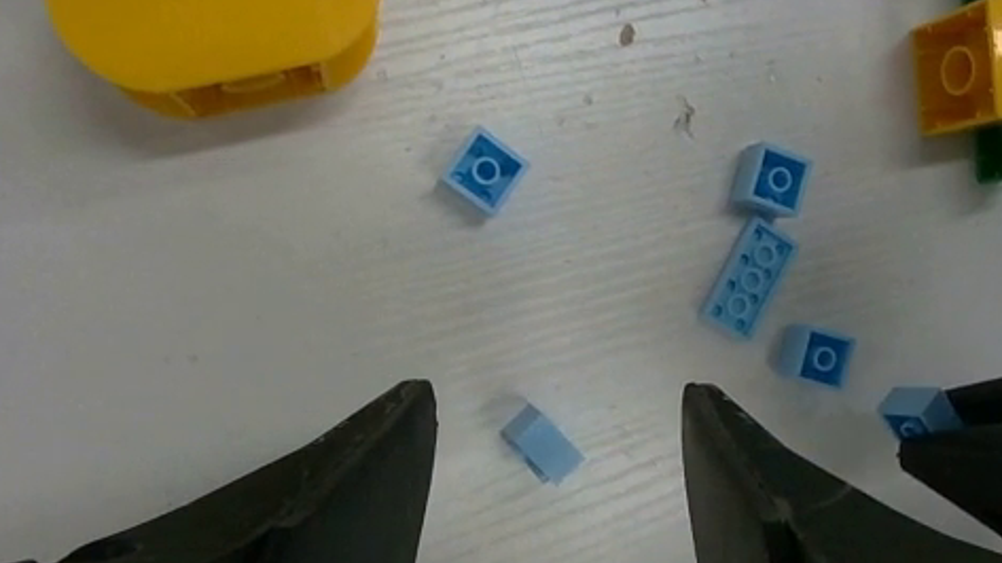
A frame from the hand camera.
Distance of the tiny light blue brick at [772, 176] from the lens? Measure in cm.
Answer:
21.8 cm
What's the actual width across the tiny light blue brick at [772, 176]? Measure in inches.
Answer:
0.7 in
